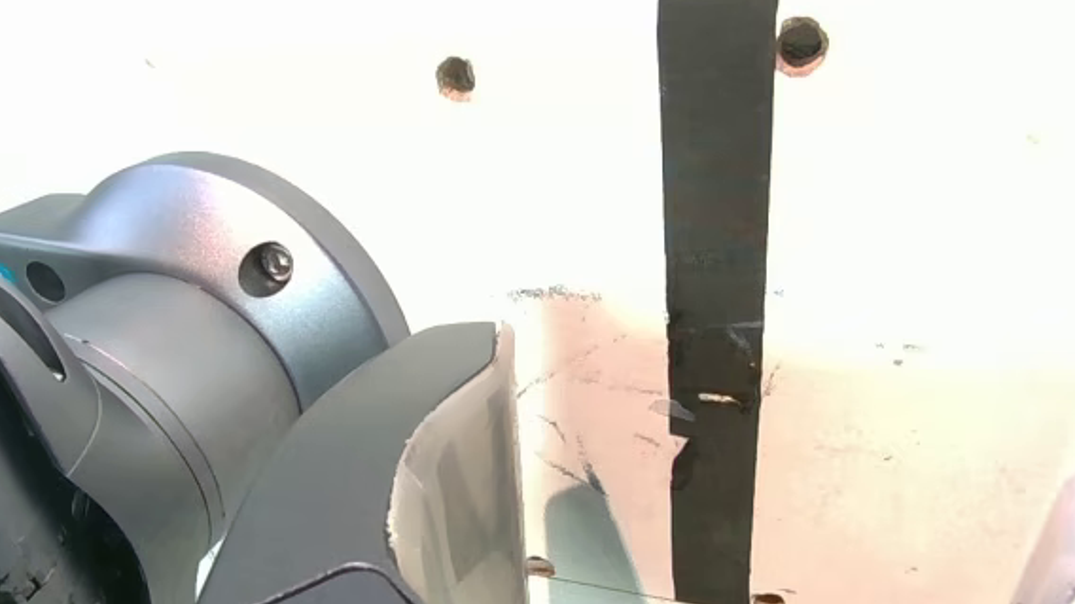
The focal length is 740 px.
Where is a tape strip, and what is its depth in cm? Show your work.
Position in the image: (720, 286)
Edge pixels: (667, 295), (763, 299)
Apparent span = sqrt((763 - 667)^2 + (299 - 295)^2) = 96 px
Real span: about 2.0 cm
Distance from the camera = focal length * real span / apparent span = 740 * 2.0 / 96 = 15.4 cm
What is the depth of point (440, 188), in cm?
16.4
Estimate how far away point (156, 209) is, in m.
0.17
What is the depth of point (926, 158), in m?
0.13
